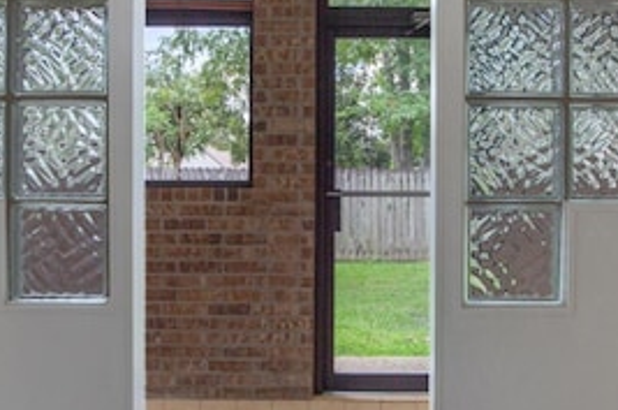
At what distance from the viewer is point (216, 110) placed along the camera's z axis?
4707 mm

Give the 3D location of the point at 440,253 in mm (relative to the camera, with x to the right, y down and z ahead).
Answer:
(376, 141, 2632)

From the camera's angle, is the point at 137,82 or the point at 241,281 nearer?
the point at 137,82

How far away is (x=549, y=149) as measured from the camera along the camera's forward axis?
2.70 m

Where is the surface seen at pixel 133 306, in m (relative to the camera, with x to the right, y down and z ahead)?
(-0.51, 0.29, 2.61)

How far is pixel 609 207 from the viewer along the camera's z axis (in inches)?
104

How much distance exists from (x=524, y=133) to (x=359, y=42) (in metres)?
2.16

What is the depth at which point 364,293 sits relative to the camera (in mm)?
4768

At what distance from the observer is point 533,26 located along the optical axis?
2.72 metres

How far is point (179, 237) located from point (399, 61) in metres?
1.44

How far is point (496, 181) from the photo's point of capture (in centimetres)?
269

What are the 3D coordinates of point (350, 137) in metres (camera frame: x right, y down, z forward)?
(0.21, -0.34, 4.75)

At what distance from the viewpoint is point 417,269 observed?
4750 millimetres

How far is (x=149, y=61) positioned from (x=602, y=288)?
9.31ft

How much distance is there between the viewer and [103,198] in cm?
265

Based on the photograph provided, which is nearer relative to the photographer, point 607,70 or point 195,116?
point 607,70

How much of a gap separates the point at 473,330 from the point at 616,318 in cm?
41

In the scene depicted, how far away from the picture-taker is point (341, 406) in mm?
4593

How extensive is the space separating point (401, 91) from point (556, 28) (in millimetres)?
2048

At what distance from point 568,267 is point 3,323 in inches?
64.3
